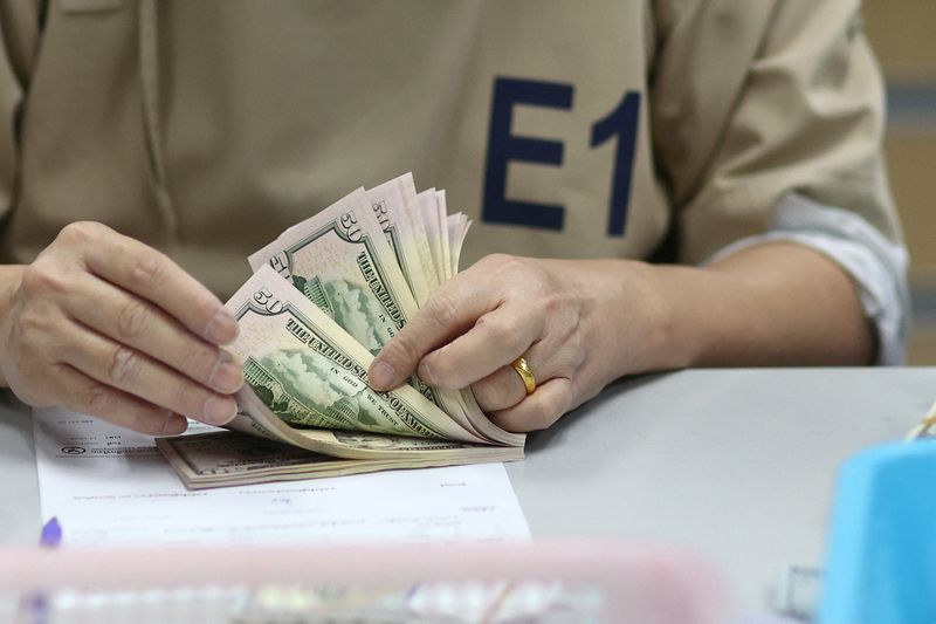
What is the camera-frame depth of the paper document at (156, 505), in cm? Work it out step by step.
Edge pixels: (37, 478), (511, 481)
Actual size parallel to the image plane ≈ 21.6 cm
Size in the image = √((511 − 37)² + (481 − 478)²) = 474 px
Focal length ≈ 2890 px
Distance from the camera = focal length × actual size / size in the image = 2890 × 21.6 / 474 = 131.7 cm
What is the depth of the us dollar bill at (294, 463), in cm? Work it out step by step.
Edge pixels: (179, 479), (517, 449)
Actual size parallel to the image plane ≈ 16.1 cm
Size in the image = √((517 − 179)² + (479 − 449)²) = 339 px
Distance from the camera = focal length × actual size / size in the image = 2890 × 16.1 / 339 = 137.3 cm
